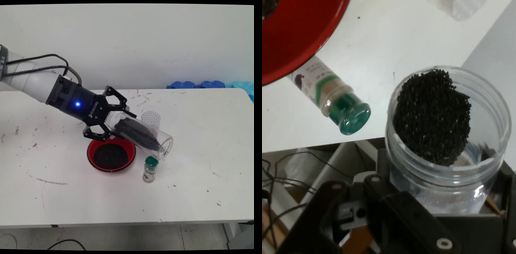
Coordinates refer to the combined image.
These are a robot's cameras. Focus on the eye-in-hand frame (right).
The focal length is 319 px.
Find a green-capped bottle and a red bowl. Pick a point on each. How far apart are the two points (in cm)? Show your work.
Green-capped bottle: pixel (335, 98), depth ≈ 29.4 cm
Red bowl: pixel (279, 52), depth ≈ 25.1 cm
Gap in the image plane ≈ 4.8 cm
Depth gap = 29.4 − 25.1 = 4.3 cm
Distance = √(gap in the image plane² + depth gap²) = √(4.8² + 4.3²) = 6.4 cm
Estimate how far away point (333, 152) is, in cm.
166.8
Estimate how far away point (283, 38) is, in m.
0.254
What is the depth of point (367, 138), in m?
0.616
